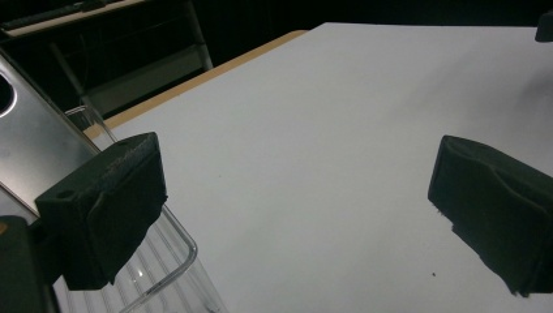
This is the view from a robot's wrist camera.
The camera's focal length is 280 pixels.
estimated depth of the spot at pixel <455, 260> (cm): 17.3
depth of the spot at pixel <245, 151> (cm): 30.3
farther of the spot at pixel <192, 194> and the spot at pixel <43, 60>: spot at pixel <43, 60>
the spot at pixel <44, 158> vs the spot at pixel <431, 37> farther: spot at pixel <431, 37>
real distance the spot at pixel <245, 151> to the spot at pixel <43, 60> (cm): 152.5
